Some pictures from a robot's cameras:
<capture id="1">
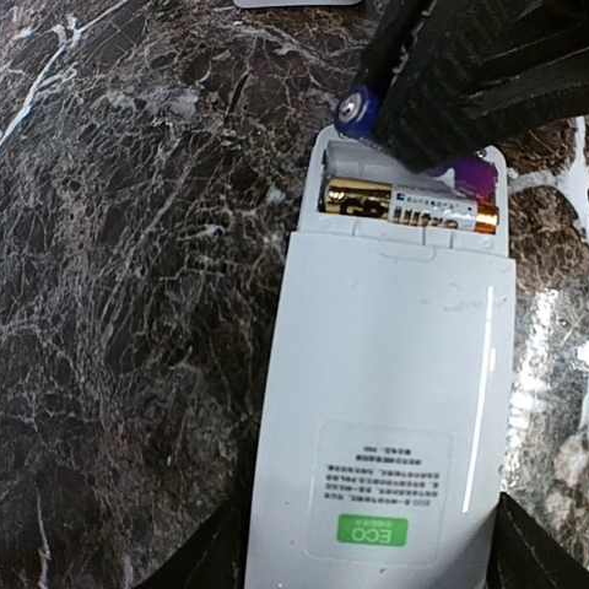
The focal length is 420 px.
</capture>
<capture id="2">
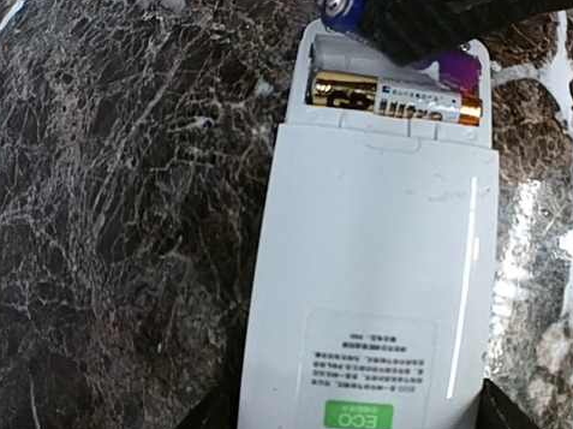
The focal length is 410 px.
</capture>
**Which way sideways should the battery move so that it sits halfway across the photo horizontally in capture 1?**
Left

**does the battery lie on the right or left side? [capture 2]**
Right

